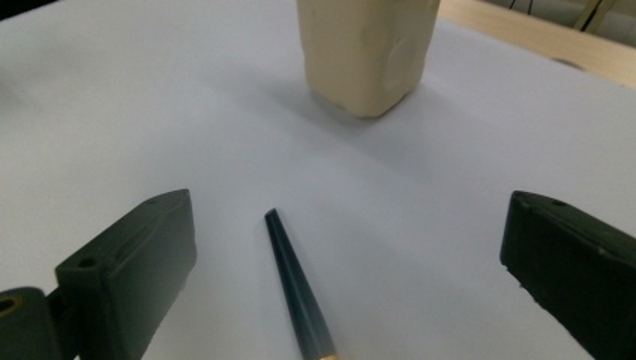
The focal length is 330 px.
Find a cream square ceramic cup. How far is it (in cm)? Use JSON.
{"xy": [365, 36], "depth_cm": 19.9}
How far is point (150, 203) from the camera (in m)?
0.082
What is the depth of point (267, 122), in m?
0.272
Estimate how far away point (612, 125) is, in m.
0.244
